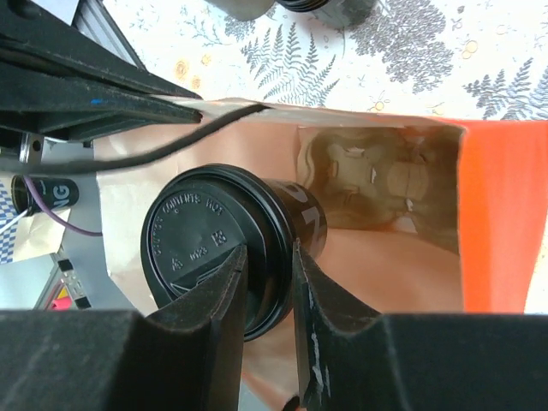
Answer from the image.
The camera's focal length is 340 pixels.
| the spot at (467, 93) distance from viewpoint | 31.5 cm. |
| the spot at (30, 105) range from camera | 13.1 cm. |
| the spot at (162, 31) camera range | 54.2 cm. |
